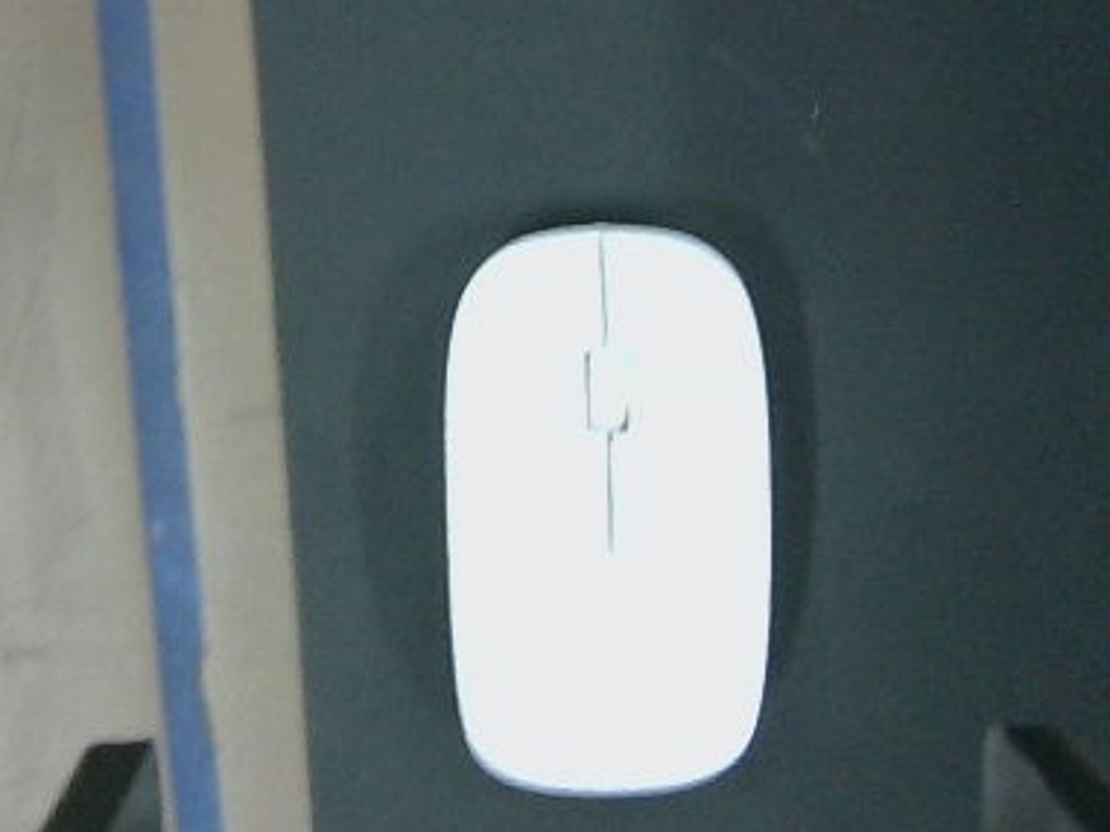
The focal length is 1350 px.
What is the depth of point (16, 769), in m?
0.28
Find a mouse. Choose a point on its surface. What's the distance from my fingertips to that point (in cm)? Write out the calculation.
Where the fingertips would meet: pixel (567, 775), depth ≈ 16.0 cm
Mouse: pixel (606, 351), depth ≈ 23.7 cm
Forward = object depth - fingertip depth = 23.7 - 16.0 = 7.7 cm
Right of the fingertips ≈ 1.2 cm
Down from the fingertips ≈ -4.5 cm
Straight-line distance = √(forward² + right² + down²) = √(7.7² + 1.2² + (-4.5)²) = 9.0 cm
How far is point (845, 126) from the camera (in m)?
0.25
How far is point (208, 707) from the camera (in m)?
0.28
